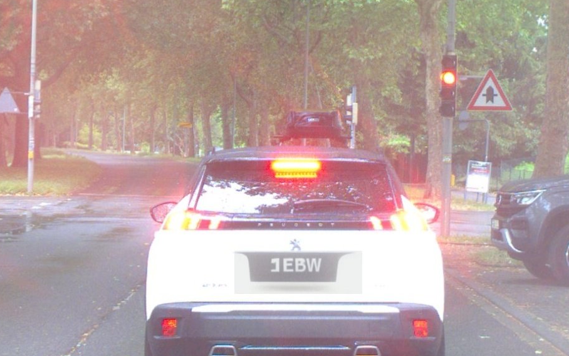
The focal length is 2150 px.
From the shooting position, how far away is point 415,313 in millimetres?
11988

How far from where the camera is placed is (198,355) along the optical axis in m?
12.0

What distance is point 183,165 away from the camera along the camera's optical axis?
12.0m

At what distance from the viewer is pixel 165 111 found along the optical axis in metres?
12.0

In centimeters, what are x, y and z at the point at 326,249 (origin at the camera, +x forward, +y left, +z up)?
(1194, -23, -40)

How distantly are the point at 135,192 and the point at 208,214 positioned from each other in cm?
43

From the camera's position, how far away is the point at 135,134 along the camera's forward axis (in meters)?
12.0

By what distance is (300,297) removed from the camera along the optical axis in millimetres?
11952

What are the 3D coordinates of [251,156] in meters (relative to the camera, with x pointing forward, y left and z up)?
(12.39, 0.19, 0.12)

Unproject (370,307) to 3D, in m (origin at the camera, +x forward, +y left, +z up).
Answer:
(11.98, -0.48, -0.72)

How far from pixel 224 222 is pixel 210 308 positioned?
48 centimetres

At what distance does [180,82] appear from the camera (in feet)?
39.3

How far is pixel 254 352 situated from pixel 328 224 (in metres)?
0.82

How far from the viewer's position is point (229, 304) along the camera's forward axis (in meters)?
12.0

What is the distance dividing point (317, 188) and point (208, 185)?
0.64 metres

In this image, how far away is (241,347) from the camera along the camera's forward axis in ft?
39.4

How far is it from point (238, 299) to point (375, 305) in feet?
2.51

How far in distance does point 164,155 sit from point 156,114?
0.25 meters
